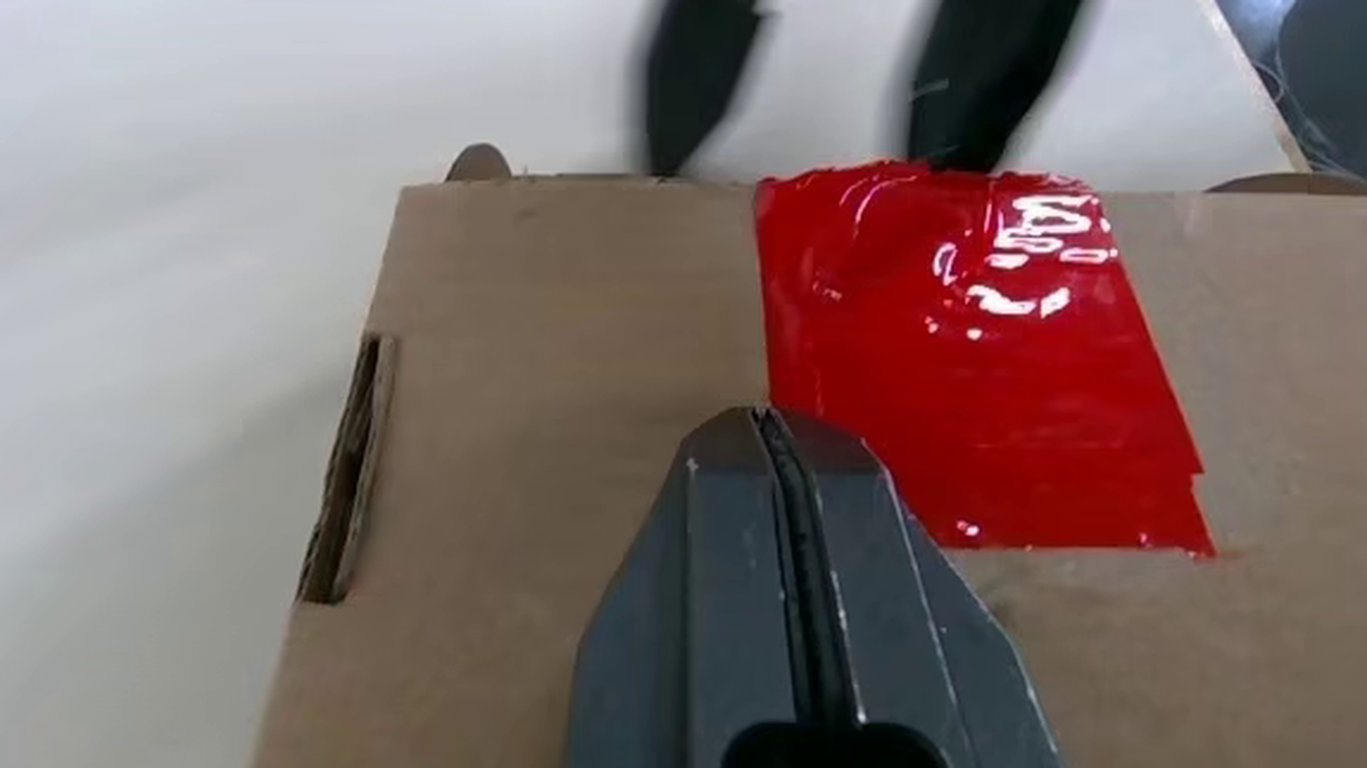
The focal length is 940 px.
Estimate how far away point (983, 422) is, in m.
0.106
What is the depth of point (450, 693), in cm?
8.7
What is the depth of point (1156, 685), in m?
0.089
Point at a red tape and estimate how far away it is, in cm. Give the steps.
Position in the image: (954, 315)
Edges: (769, 349), (1159, 361)
Size in pixels = √((1159 − 769)² + (361 − 349)²) = 390 px
Actual size ≈ 4.7 cm
Depth = focal length × actual size ÷ size in pixels = 940 × 4.7 ÷ 390 = 11.3 cm
